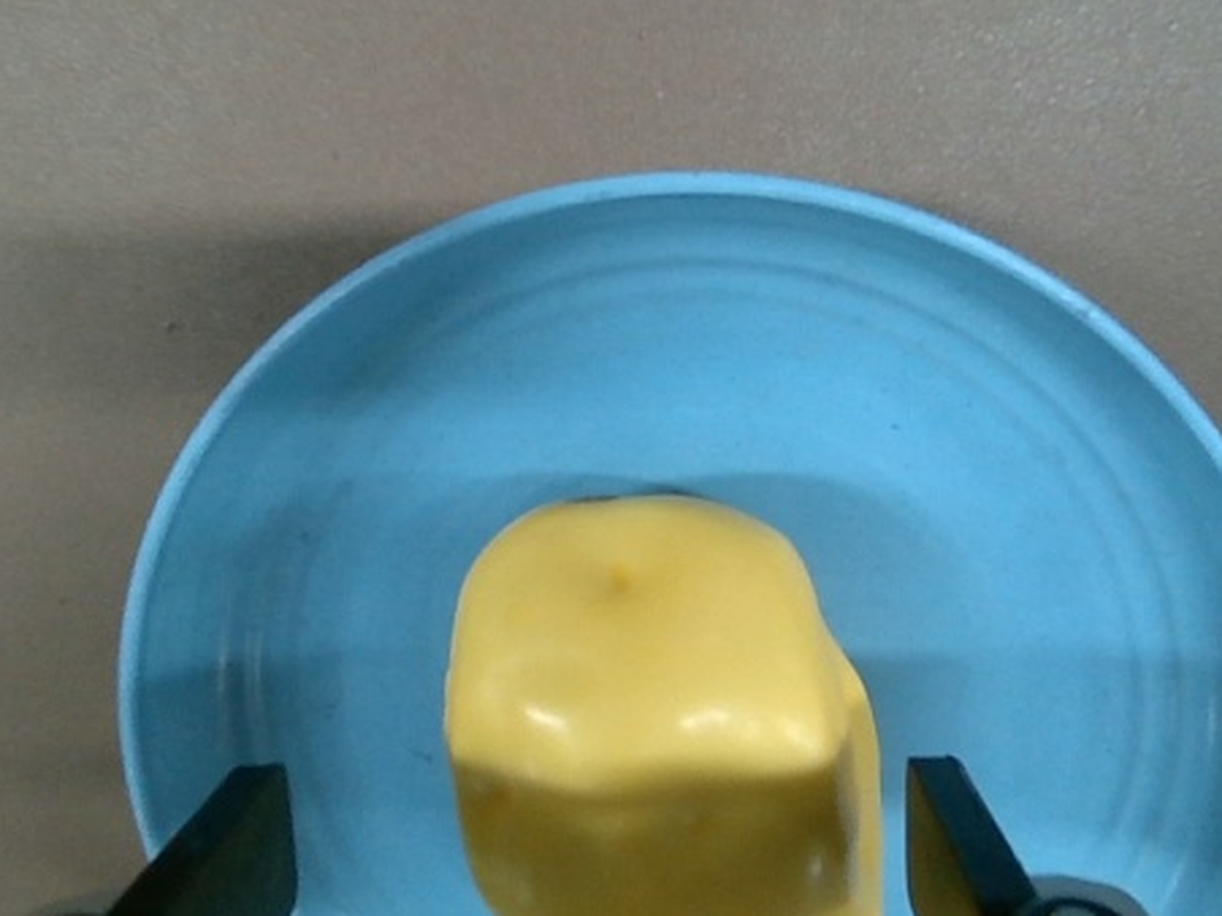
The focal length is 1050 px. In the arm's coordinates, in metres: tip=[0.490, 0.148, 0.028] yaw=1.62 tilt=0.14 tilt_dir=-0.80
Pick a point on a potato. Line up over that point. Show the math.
Potato: at (659, 781)
Spot straight below the gripper: (604, 806)
Error right in the picture ≈ 0.011 m
Error up in the picture ≈ 0.016 m
Picture right, in the arm's axes = (cos(yaw), sin(yaw)) = (cos(1.62), sin(1.62)) = (-0.049, 0.999)
Picture up, in the arm's axes = (-sin(yaw), cos(yaw)) = (-0.999, -0.049)
Move = error right * picture right + error up * picture up = 0.011 * (-0.049, 0.999) + 0.016 * (-0.999, -0.049) = (-0.017, 0.010) m
Target = tip + move = (0.490, 0.148) + (-0.017, 0.010) = (0.473, 0.158) m
Distance to move = sqrt((-0.017)^2 + 0.010^2) = 0.01972 m
Lined up to begin with (within 0.02 m)? 0.01972 < 0.02, so yes
